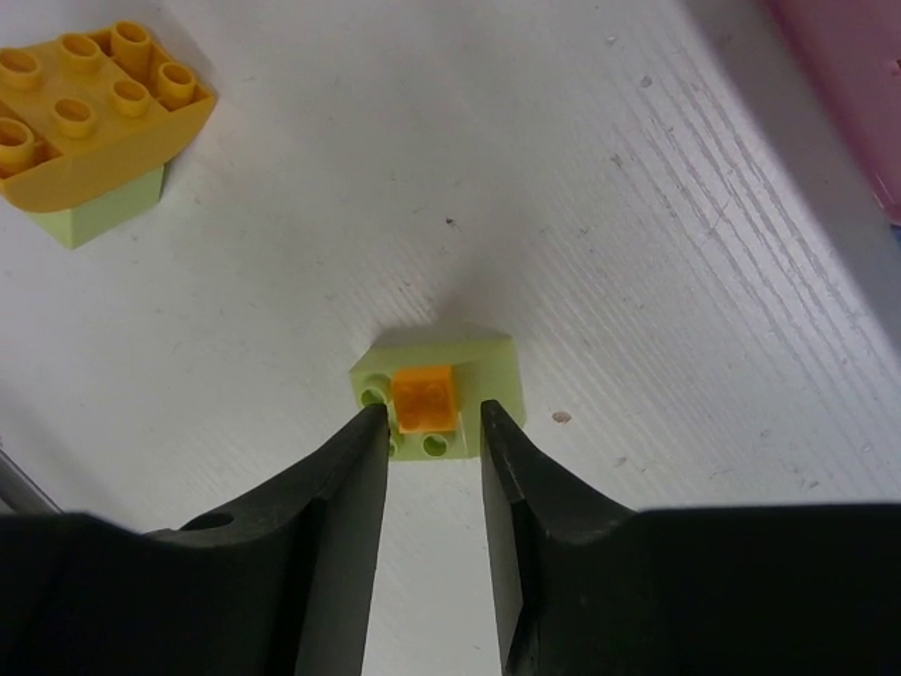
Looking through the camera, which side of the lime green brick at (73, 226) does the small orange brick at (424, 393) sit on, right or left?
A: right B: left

A

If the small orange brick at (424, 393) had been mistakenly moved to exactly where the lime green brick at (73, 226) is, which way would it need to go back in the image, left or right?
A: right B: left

A

